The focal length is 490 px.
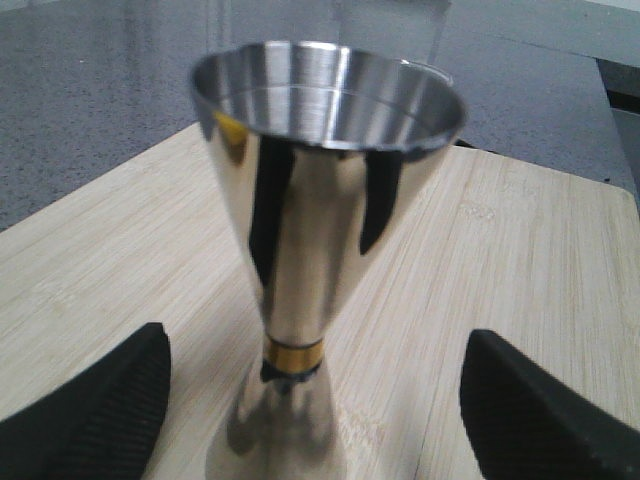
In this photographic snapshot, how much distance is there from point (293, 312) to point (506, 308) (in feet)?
0.486

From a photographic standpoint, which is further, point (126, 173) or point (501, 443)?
point (126, 173)

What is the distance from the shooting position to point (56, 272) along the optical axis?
0.652 feet

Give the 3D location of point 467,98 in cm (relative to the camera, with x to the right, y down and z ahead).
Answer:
(14.5, -12.0, 49.0)

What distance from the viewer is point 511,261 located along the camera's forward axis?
9.62 inches

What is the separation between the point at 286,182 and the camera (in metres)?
0.072

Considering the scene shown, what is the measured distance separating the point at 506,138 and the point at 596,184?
0.353 ft

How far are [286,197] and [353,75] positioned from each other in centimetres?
4.1

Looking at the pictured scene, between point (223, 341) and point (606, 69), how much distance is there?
0.725 m

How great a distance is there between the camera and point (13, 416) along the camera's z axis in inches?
2.89

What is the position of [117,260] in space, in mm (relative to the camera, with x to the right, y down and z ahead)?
(-86, 17, 209)

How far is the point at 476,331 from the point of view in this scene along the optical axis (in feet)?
0.354

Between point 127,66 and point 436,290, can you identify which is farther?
point 127,66

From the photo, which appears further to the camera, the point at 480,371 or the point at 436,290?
the point at 436,290

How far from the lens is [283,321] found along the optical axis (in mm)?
100

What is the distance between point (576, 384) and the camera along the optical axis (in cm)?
18.5

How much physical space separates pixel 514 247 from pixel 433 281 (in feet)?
0.192

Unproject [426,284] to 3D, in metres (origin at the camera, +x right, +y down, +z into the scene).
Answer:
(0.048, 0.029, 0.222)

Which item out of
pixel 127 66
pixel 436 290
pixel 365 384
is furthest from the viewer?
pixel 127 66

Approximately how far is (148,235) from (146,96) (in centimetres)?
20.9

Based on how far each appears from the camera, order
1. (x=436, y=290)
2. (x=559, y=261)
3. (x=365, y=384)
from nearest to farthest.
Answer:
(x=365, y=384) < (x=436, y=290) < (x=559, y=261)

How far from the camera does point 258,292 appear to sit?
9.9 cm

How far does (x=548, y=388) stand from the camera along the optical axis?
85 mm
